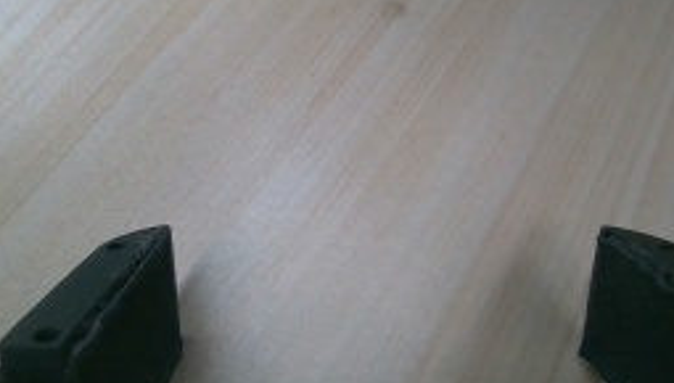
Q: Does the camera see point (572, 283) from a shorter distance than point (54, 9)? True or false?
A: True.
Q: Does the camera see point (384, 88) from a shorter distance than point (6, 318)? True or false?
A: False.
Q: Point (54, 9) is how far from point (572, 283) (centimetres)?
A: 12.9
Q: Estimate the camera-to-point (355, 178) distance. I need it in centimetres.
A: 11.8
